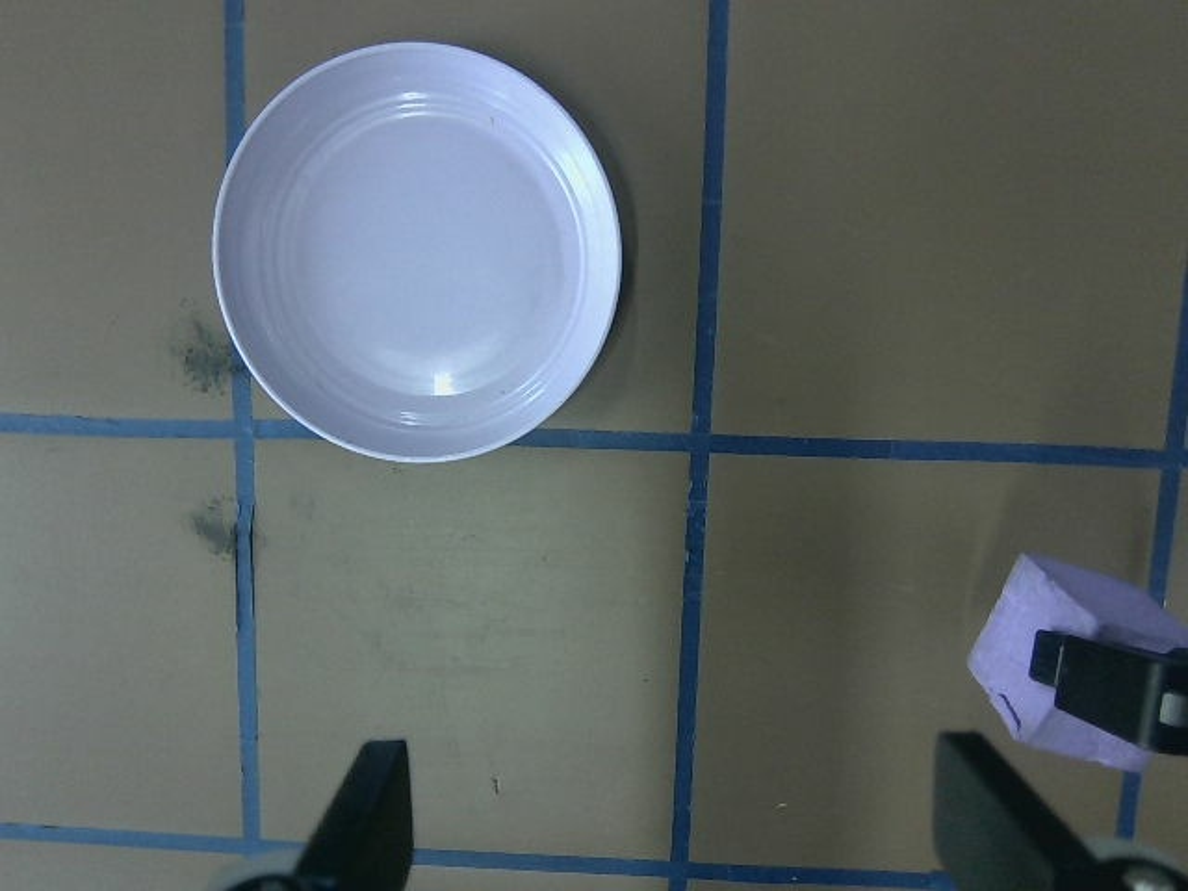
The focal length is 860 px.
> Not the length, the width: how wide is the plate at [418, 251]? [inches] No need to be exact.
8
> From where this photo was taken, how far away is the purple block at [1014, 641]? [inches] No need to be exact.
15
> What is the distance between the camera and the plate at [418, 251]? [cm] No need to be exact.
43
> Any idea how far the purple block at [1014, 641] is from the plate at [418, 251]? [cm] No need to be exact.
34
